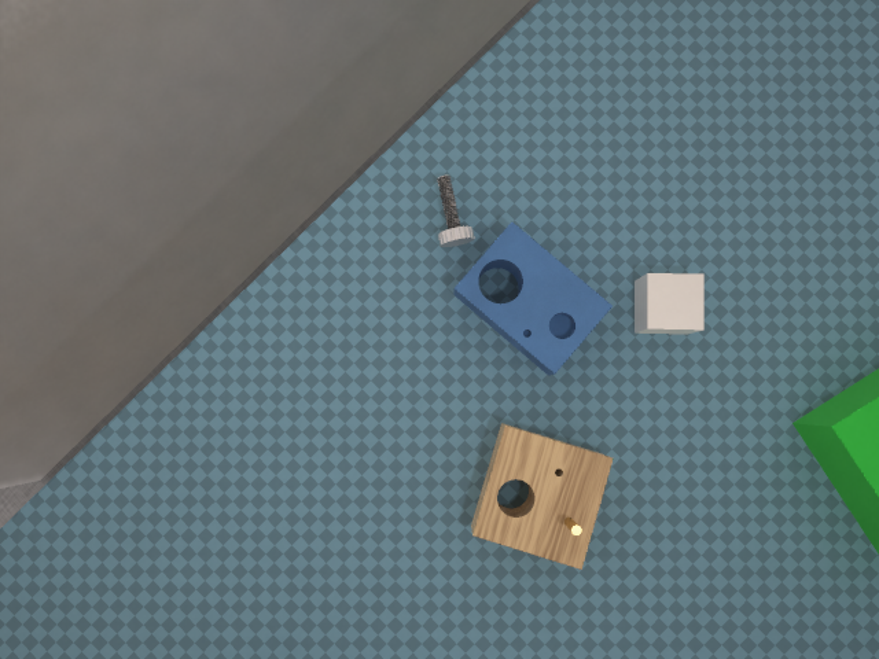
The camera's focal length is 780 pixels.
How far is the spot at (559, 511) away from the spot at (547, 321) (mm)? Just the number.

121

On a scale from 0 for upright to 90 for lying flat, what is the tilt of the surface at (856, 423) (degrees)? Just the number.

89

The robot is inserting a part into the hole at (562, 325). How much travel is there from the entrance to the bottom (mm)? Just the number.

12

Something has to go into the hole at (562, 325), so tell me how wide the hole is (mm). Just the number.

17

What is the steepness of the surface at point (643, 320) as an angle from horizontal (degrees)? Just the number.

88

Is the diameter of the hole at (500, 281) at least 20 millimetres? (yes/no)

yes

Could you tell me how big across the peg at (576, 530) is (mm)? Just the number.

6

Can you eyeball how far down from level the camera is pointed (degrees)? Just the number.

85

